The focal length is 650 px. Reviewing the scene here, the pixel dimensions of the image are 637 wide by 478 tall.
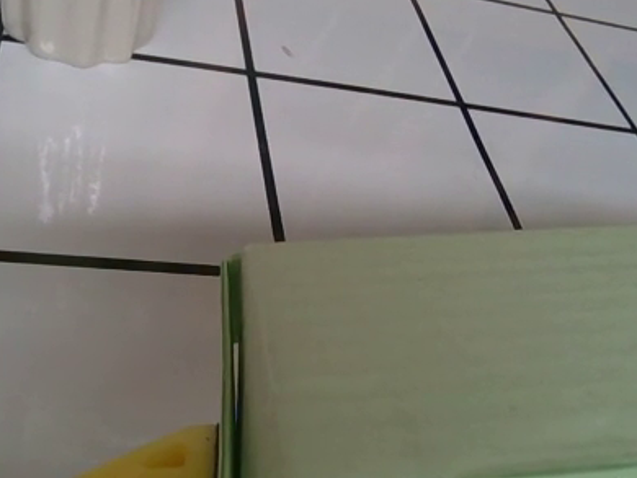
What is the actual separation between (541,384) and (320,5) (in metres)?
0.28

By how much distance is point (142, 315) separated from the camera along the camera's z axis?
179 millimetres

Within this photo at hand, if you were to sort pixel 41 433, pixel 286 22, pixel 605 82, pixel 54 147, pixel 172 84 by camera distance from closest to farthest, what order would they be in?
1. pixel 41 433
2. pixel 54 147
3. pixel 172 84
4. pixel 286 22
5. pixel 605 82

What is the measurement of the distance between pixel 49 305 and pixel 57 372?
0.02 meters

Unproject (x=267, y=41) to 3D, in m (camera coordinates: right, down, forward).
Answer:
(-0.023, -0.087, 0.282)

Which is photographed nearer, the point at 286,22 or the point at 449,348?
the point at 449,348

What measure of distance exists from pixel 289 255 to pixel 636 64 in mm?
370

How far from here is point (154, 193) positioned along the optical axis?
0.680 feet

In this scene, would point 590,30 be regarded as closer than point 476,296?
No

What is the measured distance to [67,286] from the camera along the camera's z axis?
17.6 centimetres

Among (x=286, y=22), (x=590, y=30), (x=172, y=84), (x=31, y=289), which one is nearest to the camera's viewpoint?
(x=31, y=289)

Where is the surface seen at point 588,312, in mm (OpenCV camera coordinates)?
(30, 8, 77)

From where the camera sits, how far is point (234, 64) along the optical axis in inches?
10.36

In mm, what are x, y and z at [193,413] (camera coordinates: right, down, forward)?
(-33, 46, 167)

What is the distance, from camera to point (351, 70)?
0.29 metres

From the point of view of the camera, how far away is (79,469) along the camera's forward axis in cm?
14.8

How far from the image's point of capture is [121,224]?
0.20 m

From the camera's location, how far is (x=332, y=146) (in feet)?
0.83

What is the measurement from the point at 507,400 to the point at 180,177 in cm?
16.9

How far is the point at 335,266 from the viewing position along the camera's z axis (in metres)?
0.08

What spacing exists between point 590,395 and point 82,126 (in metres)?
0.19

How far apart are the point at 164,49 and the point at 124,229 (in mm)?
95
